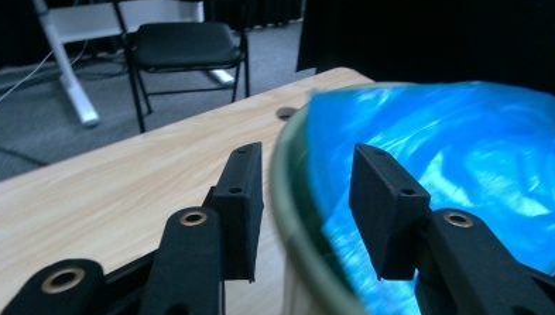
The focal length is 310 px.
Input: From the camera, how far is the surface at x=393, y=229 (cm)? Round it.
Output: Roughly 7 cm
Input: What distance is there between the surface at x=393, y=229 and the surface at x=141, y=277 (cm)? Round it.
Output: Roughly 6 cm
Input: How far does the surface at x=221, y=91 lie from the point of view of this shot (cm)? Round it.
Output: Roughly 172 cm
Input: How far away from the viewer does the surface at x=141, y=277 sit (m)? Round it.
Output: Roughly 0.07 m
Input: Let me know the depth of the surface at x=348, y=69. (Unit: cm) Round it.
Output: Roughly 70 cm
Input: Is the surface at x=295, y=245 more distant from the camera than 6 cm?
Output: Yes
